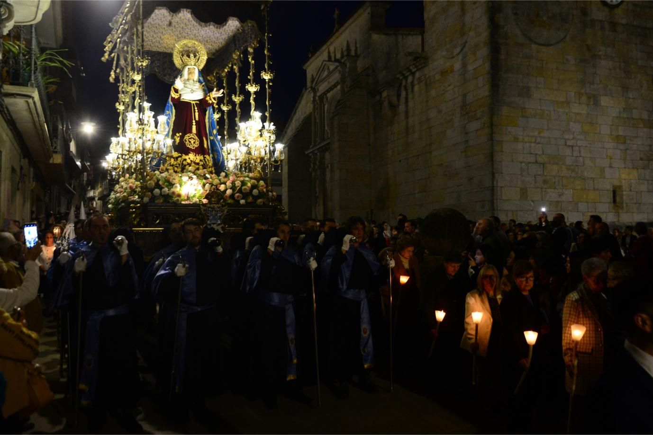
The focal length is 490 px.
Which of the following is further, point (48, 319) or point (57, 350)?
point (48, 319)

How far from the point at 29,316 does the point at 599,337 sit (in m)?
5.47

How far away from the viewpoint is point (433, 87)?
50.8 feet

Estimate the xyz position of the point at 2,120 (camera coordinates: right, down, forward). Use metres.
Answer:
(-5.89, -1.77, 8.95)

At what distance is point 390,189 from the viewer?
60.8 ft

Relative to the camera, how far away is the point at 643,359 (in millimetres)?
2062

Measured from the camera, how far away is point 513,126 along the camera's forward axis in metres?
12.8

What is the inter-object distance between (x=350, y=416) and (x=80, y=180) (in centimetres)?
4318

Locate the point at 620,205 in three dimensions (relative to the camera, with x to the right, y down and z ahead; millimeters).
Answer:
(8221, -331, 13766)

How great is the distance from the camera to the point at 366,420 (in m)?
4.62

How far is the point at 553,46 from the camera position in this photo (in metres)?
13.3

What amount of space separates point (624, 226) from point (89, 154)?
46.9 m

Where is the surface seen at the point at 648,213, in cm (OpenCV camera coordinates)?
(925, -11, 1415)

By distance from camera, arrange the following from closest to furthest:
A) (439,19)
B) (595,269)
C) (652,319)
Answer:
1. (652,319)
2. (595,269)
3. (439,19)

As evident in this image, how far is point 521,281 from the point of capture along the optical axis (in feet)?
14.5

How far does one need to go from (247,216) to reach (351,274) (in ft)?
15.9

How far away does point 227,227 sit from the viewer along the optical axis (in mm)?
9781

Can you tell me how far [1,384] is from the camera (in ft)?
8.16

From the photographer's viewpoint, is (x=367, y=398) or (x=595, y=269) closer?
(x=595, y=269)

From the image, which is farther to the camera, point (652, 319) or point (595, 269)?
point (595, 269)

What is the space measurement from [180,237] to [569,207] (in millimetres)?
11135

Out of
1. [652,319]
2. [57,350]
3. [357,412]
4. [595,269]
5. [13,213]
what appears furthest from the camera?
[13,213]

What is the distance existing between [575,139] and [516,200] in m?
2.63
